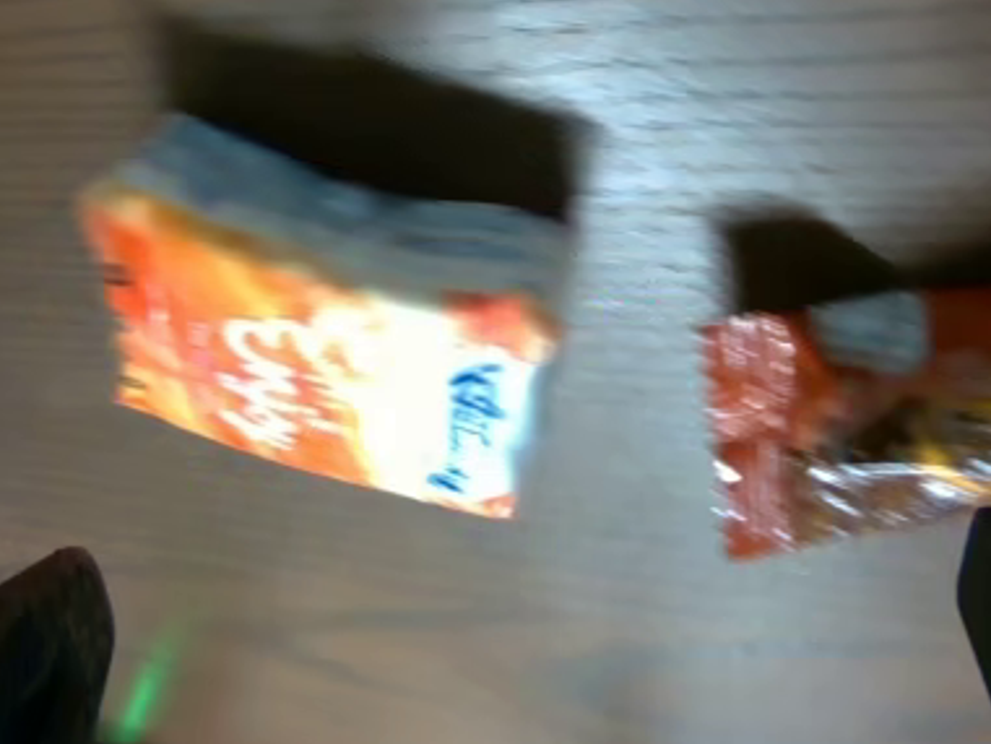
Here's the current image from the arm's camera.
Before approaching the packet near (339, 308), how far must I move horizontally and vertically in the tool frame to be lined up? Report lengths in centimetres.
2.4 centimetres left, 2.1 centimetres up
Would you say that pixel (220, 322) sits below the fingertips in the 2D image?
no
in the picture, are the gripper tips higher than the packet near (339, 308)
no
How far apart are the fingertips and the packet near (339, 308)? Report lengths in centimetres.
4.5 centimetres
